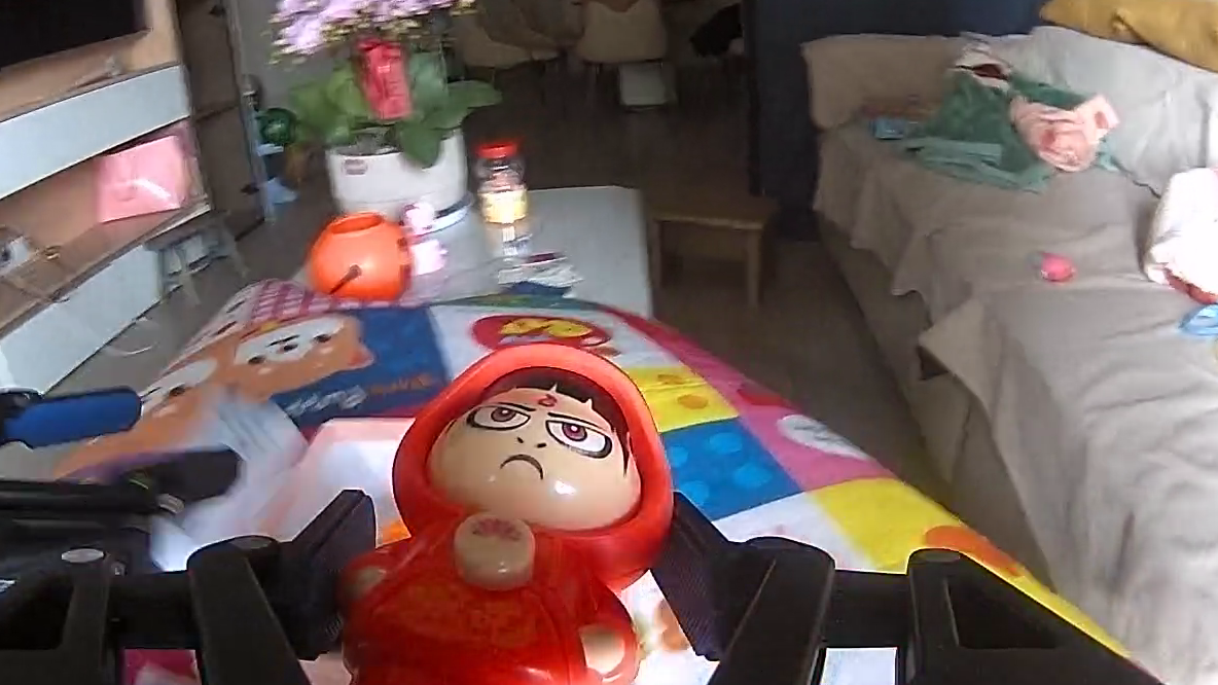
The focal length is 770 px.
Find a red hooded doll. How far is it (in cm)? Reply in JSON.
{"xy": [514, 536], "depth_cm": 9.6}
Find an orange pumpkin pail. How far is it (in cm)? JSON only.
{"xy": [358, 263], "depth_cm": 103.6}
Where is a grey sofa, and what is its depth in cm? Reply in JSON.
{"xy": [1063, 299], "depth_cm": 82.0}
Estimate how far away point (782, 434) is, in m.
0.521
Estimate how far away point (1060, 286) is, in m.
0.849
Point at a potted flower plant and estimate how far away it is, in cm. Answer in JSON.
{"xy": [389, 104], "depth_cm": 133.6}
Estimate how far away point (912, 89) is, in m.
1.706
